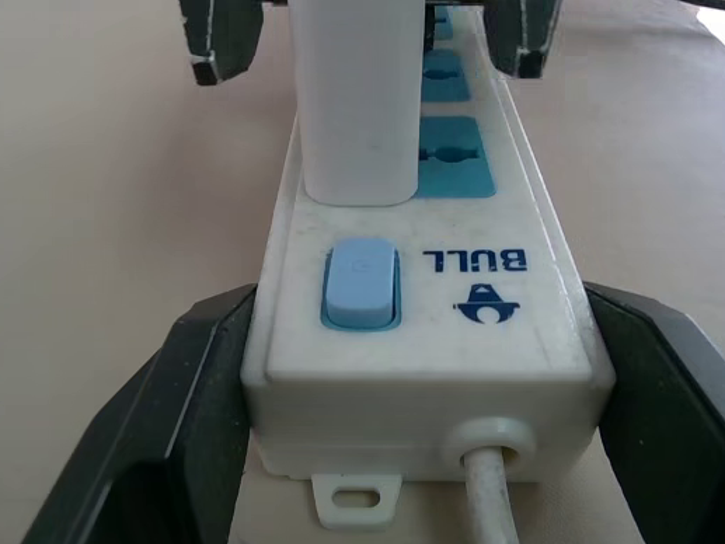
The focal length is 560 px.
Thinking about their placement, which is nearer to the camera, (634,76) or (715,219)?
(715,219)

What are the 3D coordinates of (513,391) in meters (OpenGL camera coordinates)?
(0.022, -0.018, -0.082)

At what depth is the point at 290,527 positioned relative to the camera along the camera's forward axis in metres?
0.099

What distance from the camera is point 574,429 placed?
87 mm

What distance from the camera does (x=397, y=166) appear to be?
10.3 centimetres

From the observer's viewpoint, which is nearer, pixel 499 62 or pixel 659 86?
pixel 499 62

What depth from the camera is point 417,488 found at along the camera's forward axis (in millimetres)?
103

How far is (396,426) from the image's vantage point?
8.9 centimetres

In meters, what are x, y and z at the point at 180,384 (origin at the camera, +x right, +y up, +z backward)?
(-0.023, -0.014, -0.070)

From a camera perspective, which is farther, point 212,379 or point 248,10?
point 248,10

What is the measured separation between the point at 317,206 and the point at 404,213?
0.017 m

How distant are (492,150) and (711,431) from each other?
7.6 centimetres

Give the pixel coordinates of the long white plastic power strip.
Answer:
(427, 341)

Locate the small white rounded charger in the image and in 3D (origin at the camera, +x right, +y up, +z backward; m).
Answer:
(356, 63), at (-0.001, 0.034, -0.088)

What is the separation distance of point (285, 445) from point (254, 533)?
0.019 m

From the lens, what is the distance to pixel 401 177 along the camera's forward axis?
0.105m

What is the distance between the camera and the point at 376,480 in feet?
0.325

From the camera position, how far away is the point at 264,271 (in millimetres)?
100

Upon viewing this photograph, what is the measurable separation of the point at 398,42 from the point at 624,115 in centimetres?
14.6
